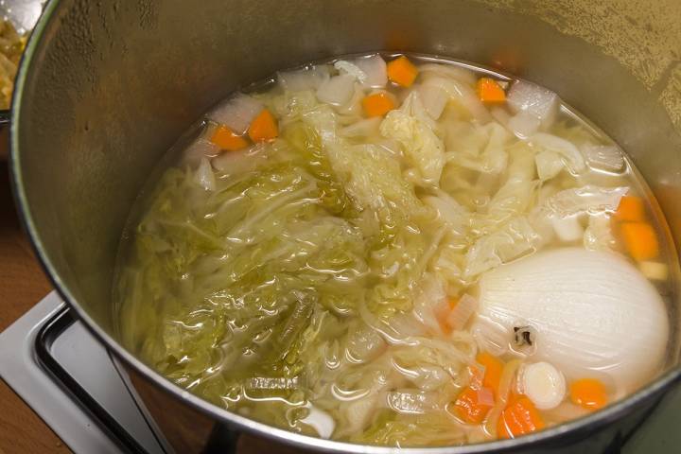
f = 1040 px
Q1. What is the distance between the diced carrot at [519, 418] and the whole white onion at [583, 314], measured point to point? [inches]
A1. They're about 2.0in apart.

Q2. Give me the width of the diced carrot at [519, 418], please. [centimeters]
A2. I'd say 1.8cm.

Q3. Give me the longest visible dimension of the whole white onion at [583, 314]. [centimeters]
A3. around 8.0cm

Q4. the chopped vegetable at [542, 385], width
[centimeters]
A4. 2.1cm wide.

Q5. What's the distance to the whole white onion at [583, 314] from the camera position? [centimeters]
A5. 42.5cm or so.

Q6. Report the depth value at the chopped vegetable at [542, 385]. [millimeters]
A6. 418mm from the camera.

